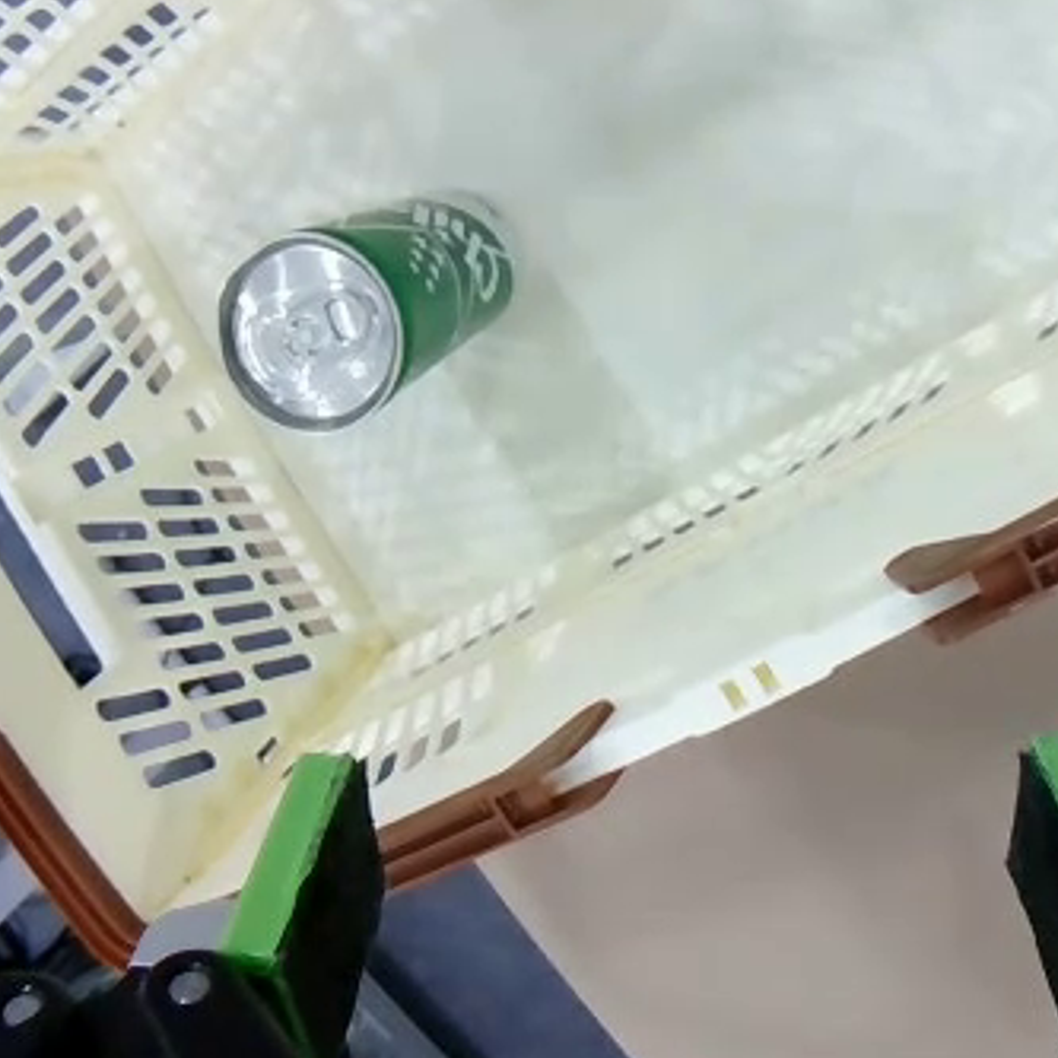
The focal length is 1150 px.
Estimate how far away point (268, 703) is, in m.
0.363
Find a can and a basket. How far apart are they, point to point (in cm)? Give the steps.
Can: pixel (351, 306), depth: about 27.6 cm
Basket: pixel (999, 90), depth: about 36.5 cm
Gap across the image: about 20.6 cm
Depth gap = 36.5 - 27.6 = 8.9 cm
Straight-line distance = sqrt(gap across the image^2 + depth gap^2) = sqrt(20.6^2 + 8.9^2) = 22.4 cm
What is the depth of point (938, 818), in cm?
44.0
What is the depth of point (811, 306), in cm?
39.3
